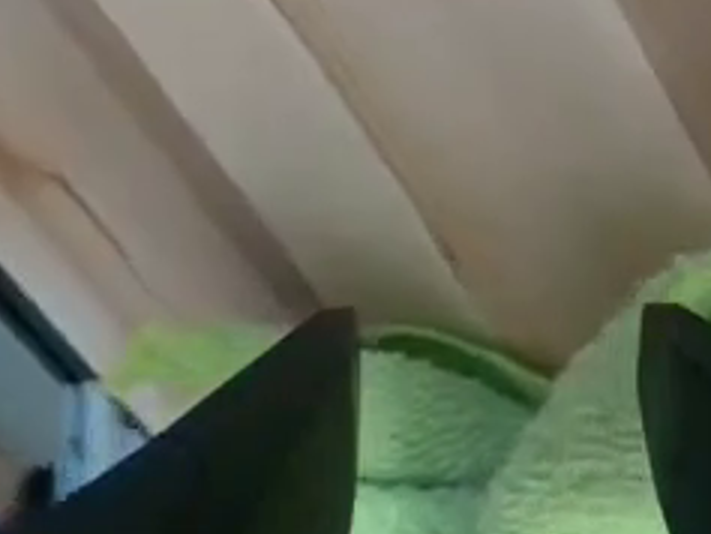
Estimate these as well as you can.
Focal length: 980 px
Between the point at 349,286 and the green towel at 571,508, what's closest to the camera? The green towel at 571,508.
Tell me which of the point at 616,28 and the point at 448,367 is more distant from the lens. The point at 448,367.
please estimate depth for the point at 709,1 4.6 in.
